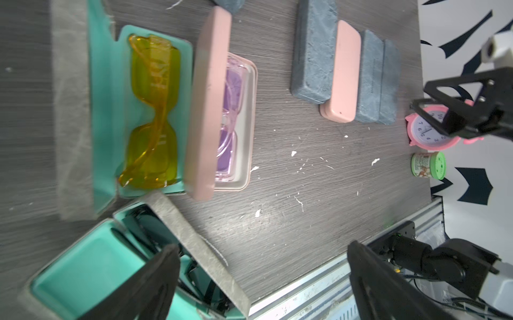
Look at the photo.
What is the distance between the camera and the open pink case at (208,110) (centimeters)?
14.7
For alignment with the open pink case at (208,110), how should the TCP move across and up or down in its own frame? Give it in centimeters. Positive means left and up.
4.3, 5.2
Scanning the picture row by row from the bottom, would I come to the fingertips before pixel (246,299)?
no
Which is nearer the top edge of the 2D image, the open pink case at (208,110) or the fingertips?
the open pink case at (208,110)
